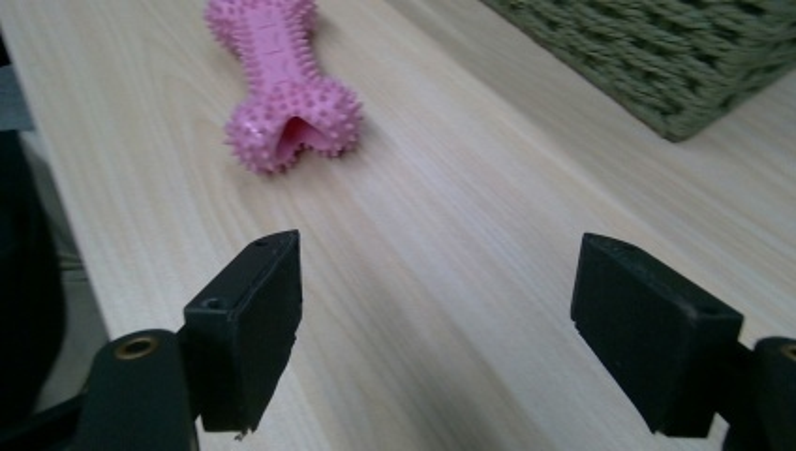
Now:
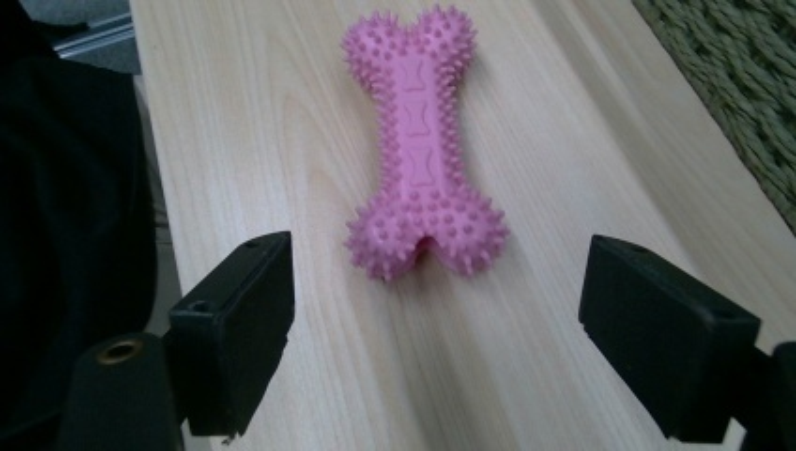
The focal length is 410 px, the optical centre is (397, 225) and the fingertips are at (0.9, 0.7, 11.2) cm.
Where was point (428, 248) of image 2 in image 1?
[303, 142]
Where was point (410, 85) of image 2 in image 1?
[262, 24]
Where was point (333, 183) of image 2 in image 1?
[216, 125]
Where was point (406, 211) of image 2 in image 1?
[271, 101]
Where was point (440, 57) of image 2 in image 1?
[285, 5]
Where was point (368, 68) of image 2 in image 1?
[228, 25]
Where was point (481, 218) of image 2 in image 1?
[333, 91]
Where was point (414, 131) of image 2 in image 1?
[270, 51]
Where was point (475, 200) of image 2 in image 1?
[327, 81]
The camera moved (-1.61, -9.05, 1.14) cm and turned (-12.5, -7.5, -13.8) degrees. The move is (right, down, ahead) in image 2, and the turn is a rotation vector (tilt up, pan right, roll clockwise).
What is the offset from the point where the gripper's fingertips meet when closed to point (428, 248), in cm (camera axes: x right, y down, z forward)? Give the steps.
Match in image 1: (303, 142)
Lens distortion: small
Without the rotation = (303, 142) rotated by (12.5, 7.5, 13.8) degrees = (388, 31)
Parallax in y = 31 - 248 = -217 px
Pixels from centre = 31 - 225 = -194 px
Depth = (focal length × move down - pixels from centre × move ahead) / parallax = (410 × (-9.05) - (-194) × 1.14) / (-217) = (-3710.5 - (-221.16)) / (-217) = -3489.34 / (-217) = 16.1 cm
Right of the camera = (x - centre x) × depth / focal length = (428 - 397) × 16.1 / 410 = 1.2 cm
Down from the camera = (y - centre y) × depth / focal length = (248 - 225) × 16.1 / 410 = 0.9 cm
From the fingertips = (right, down, depth) - fingertips = (1.2, 0.9, 16.1) - (0.9, 0.7, 11.2) = (0.3, 0.2, 4.9) cm
If I closed now, would that point be between the fingertips? no
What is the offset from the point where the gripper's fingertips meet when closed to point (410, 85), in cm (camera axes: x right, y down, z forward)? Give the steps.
Match in image 1: (262, 24)
Lens distortion: small
Without the rotation = (262, 24) rotated by (12.5, 7.5, 13.8) degrees = (372, -119)
Parallax in y = -119 - 85 = -204 px
Pixels from centre = -119 - 225 = -344 px
Depth = (focal length × move down - pixels from centre × move ahead) / parallax = (410 × (-9.05) - (-344) × 1.14) / (-204) = (-3710.5 - (-392.16)) / (-204) = -3318.34 / (-204) = 16.3 cm
Right of the camera = (x - centre x) × depth / focal length = (410 - 397) × 16.3 / 410 = 0.5 cm
Down from the camera = (y - centre y) × depth / focal length = (85 - 225) × 16.3 / 410 = -5.6 cm
From the fingertips = (right, down, depth) - fingertips = (0.5, -5.6, 16.3) - (0.9, 0.7, 11.2) = (-0.4, -6.3, 5.1) cm
If I closed now, would that point be between the fingertips? no
